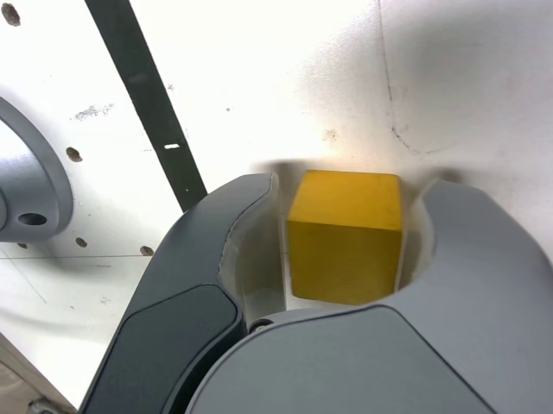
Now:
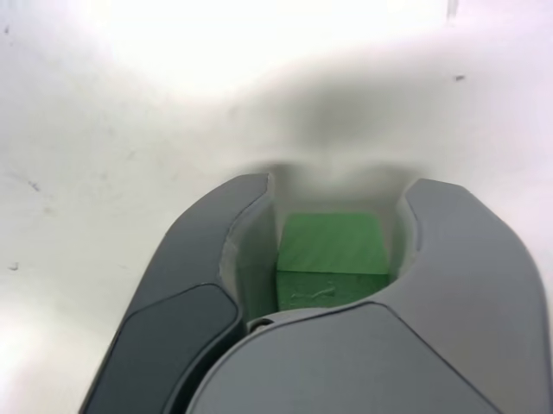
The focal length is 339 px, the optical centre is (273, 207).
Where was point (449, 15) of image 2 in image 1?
out of view
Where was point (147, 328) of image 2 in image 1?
on the gripper
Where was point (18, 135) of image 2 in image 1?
hidden
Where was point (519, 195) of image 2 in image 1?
out of view
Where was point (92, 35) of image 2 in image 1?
hidden
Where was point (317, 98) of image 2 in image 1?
hidden
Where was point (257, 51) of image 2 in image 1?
hidden
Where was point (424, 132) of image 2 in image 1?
out of view
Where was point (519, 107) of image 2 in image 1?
out of view
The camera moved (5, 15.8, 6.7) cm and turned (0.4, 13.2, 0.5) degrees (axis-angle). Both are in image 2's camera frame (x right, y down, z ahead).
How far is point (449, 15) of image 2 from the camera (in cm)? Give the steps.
Same point in image 1: out of view, so can't triangulate
Depth by eye ~ 13.6 cm
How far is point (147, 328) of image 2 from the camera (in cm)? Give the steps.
Same point in image 1: it moves with the camera, so can't triangulate
Depth by eye ~ 6.7 cm
